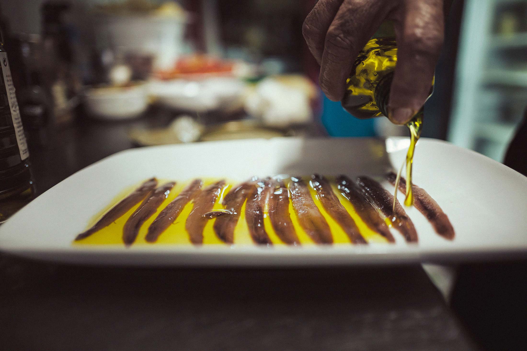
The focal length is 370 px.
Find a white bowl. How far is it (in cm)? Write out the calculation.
Pixel: (197, 94)
Edges: (150, 93), (243, 92)
Size in pixels = sqrt((243 - 150)^2 + (93 - 92)^2) = 93 px
True size ≈ 15.0 cm
Depth = focal length * true size / size in pixels = 370 * 15.0 / 93 = 59.7 cm
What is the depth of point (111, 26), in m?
0.733
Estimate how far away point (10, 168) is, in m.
0.225
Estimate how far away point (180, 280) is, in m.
0.187
